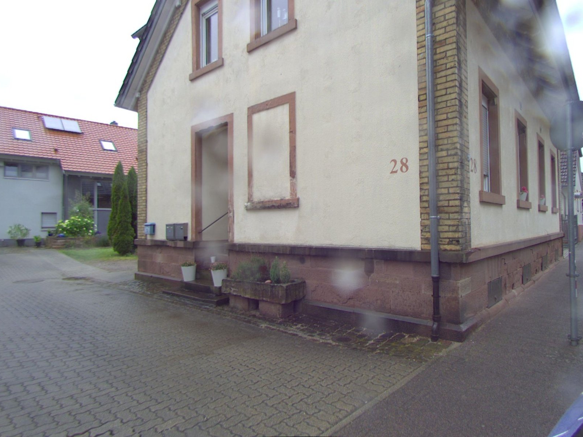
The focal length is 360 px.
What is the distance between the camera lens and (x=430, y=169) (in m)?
4.86

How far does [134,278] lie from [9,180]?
19429 mm

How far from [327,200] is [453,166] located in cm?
215

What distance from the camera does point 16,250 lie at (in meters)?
19.4

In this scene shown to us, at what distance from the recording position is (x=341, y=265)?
5843 mm

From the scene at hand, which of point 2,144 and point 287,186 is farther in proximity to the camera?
point 2,144

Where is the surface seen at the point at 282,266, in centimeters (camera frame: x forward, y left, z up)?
(638, 15, -81)

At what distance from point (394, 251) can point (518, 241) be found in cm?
313

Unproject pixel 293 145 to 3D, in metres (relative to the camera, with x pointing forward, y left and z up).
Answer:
(6.62, -0.03, 1.29)

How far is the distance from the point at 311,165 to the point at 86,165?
24.5 m

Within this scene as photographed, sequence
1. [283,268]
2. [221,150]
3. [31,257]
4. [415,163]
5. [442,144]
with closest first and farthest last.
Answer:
[442,144], [415,163], [283,268], [221,150], [31,257]

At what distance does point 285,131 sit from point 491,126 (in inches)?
148

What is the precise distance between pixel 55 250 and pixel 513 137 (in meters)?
21.1

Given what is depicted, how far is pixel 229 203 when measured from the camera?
7.88m

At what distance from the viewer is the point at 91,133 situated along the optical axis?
1183 inches

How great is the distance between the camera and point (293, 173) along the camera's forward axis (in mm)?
6580

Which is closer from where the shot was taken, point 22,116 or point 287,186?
point 287,186

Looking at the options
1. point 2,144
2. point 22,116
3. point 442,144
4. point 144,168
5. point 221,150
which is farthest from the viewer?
point 22,116

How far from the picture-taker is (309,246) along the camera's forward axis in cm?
621

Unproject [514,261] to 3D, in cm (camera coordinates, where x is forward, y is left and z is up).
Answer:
(680, -428, -80)

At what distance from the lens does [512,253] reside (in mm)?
6683

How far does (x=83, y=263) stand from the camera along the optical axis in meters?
15.3
